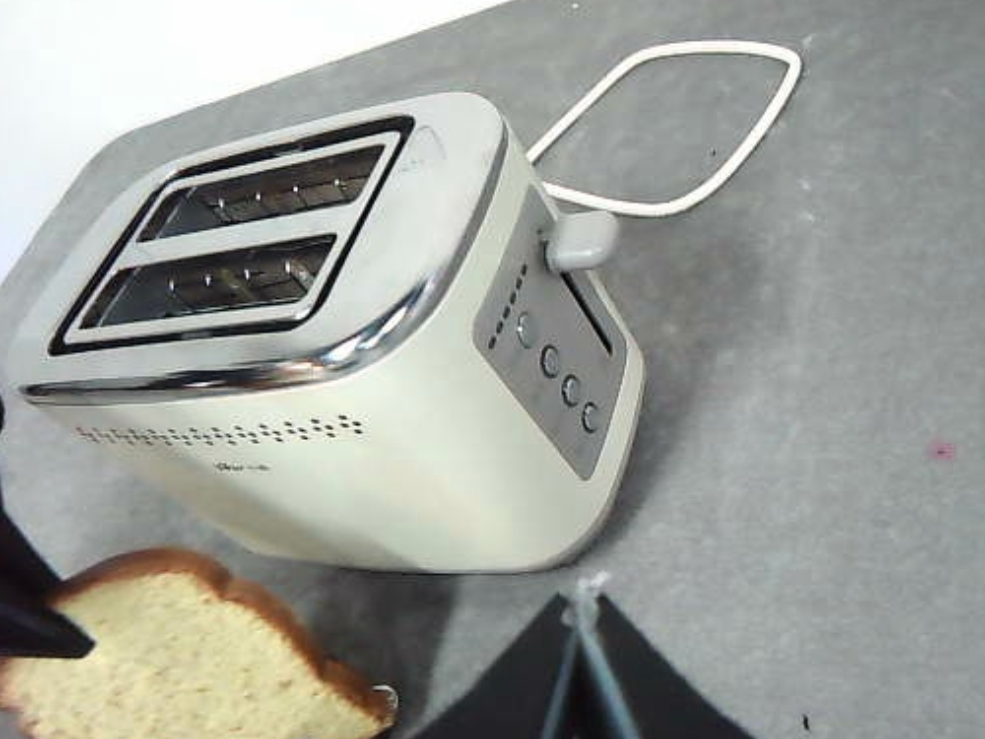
Let's figure out how wide the toaster is.
[A] 29 centimeters
[B] 15 centimeters
Answer: A
Measure the width of the button from the image. (in cm) Round it.
Answer: 3 centimeters
How far into the scene is the bread, counting from the camera?
[A] 20 centimeters
[B] 34 centimeters
[C] 59 centimeters
[D] 11 centimeters
Answer: B
